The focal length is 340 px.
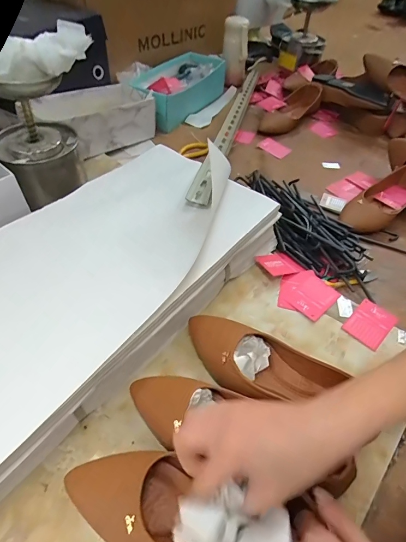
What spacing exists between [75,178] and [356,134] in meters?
0.734

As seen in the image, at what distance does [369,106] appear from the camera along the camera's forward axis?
873 millimetres

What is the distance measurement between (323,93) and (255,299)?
751mm

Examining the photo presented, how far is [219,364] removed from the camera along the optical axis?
409 mm

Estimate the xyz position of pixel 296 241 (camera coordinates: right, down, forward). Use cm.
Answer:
(16.1, -5.0, 58.7)

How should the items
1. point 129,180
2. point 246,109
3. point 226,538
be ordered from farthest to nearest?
point 246,109 > point 129,180 > point 226,538

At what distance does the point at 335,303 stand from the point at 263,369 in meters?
0.171

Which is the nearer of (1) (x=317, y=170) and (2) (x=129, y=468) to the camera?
(2) (x=129, y=468)

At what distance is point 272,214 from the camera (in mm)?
548

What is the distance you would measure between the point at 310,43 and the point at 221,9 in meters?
0.285

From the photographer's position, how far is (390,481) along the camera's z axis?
0.368 metres

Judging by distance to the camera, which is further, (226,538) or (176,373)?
(176,373)

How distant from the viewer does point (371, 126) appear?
2.928ft

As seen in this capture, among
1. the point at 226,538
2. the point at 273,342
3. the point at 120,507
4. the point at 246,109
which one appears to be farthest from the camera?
the point at 246,109

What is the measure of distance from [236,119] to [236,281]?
0.445 m

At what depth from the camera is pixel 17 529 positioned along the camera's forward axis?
32.9 cm

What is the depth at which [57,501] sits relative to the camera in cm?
34.4

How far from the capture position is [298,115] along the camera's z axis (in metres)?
0.910

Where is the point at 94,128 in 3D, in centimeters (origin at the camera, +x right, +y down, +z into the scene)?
(-22.6, -29.7, 71.2)

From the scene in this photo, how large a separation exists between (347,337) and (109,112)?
24.73 inches

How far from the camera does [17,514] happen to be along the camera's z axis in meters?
0.337

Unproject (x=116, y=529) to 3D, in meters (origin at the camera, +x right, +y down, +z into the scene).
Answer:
(-0.078, 0.233, 0.307)

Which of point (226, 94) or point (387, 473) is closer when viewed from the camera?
point (387, 473)
